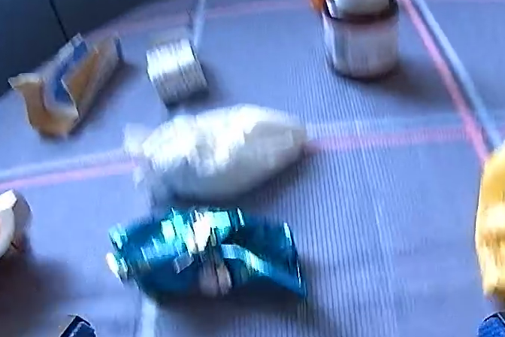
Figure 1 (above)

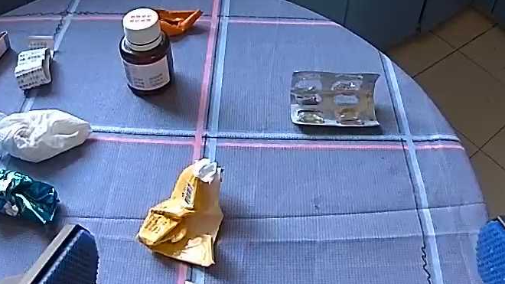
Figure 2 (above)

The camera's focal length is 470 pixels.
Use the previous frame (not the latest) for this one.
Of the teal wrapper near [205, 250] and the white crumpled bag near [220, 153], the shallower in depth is the teal wrapper.
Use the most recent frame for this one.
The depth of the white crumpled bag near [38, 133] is 0.333 m.
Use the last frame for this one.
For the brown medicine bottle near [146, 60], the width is 0.043 m.
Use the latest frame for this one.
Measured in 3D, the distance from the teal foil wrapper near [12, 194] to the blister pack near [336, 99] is 0.274 m.
